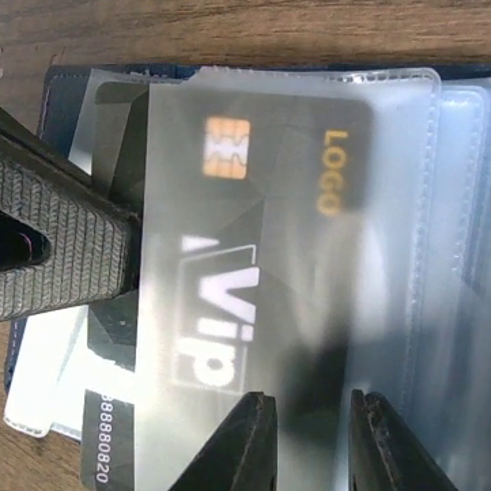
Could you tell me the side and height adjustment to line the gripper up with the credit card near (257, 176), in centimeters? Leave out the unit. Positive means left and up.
(+1.1, +3.9)
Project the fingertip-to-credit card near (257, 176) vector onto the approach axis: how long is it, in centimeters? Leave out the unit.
2.4
